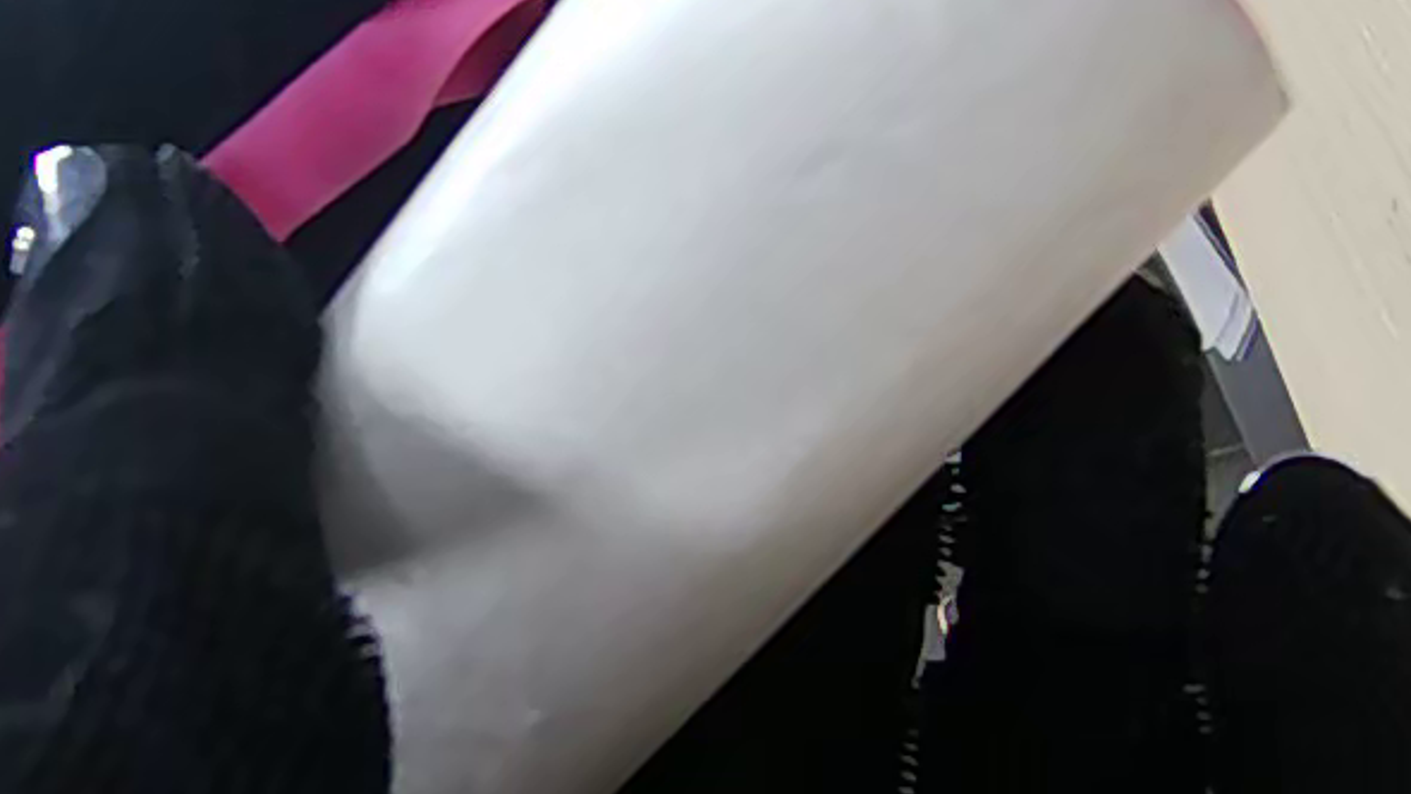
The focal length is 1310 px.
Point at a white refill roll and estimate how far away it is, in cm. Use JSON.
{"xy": [888, 92], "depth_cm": 8.5}
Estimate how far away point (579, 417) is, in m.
0.094
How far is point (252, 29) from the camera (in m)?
0.136
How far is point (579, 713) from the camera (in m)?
0.102
